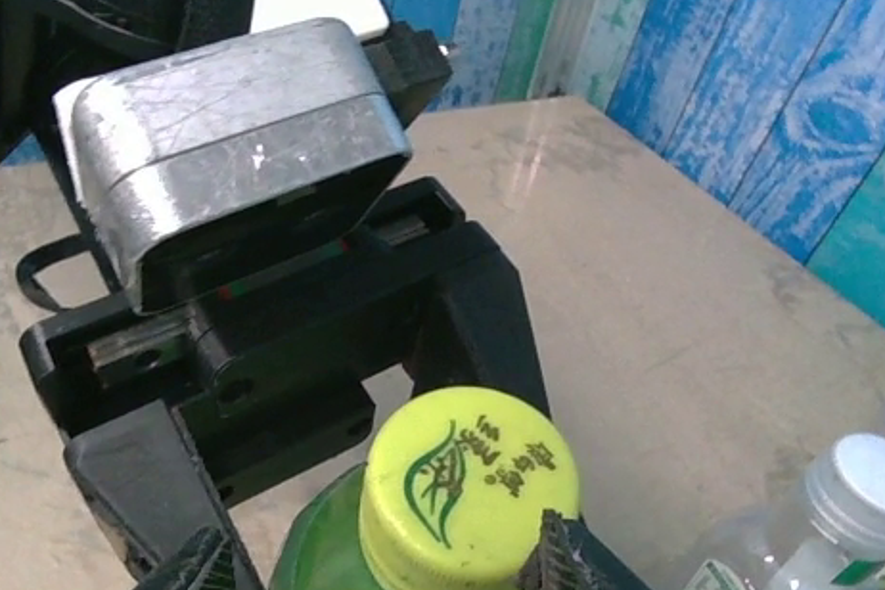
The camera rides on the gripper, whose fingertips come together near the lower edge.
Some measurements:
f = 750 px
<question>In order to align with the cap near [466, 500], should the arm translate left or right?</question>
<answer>right</answer>
